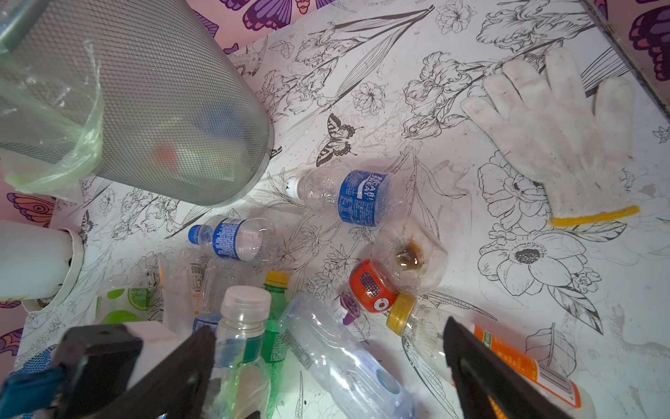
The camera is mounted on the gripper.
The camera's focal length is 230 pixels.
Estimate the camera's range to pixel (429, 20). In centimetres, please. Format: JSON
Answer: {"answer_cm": 38.9}
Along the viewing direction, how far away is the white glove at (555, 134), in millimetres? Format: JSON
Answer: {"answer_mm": 280}
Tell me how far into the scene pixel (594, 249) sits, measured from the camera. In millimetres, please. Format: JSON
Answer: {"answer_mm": 244}
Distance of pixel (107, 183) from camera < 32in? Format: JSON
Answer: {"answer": true}
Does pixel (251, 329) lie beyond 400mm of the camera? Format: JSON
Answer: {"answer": false}
